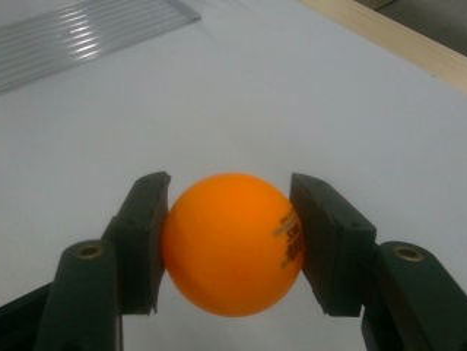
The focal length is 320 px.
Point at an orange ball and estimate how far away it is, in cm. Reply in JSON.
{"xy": [232, 234], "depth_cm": 7.5}
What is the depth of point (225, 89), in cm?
25.7
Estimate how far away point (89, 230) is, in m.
0.184
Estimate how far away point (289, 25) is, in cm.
31.5
